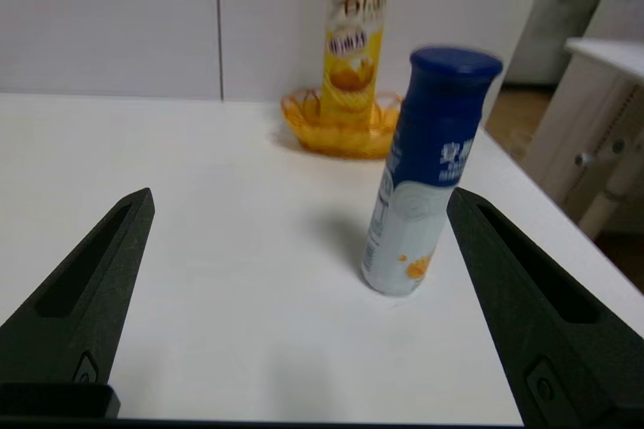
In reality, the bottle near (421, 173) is 4.7 cm wide.
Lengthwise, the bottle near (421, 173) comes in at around 18.0 cm.
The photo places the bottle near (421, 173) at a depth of 24.0 cm.
